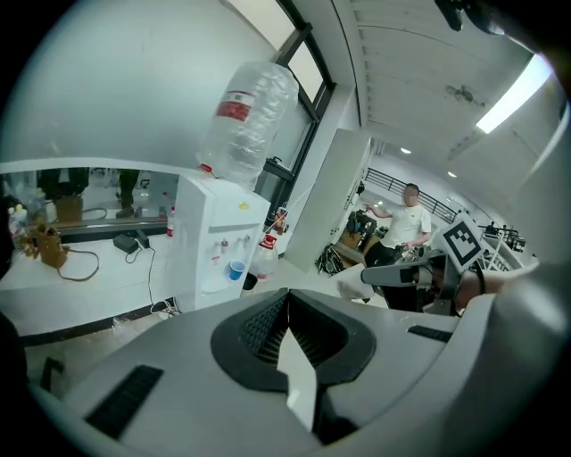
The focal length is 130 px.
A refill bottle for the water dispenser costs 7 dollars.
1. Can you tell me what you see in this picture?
A tilted fisheye view past a gripper shows a white water dispenser with a large clear bottle on top, and a person in a light shirt standing in the room behind it.
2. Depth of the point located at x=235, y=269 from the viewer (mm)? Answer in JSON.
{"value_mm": 596}
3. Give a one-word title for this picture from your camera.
Workspace
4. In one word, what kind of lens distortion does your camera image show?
Fisheye
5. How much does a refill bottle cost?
7 dollars
